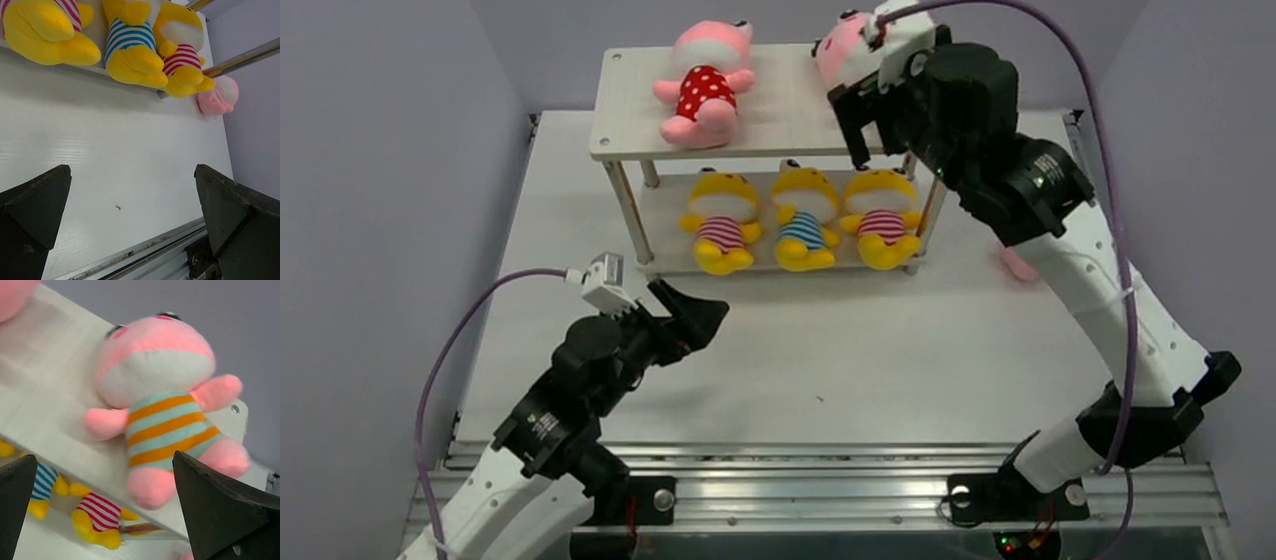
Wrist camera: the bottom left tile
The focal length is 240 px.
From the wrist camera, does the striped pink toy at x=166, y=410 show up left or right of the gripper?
right
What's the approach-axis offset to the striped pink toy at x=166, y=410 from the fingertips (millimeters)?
56 mm
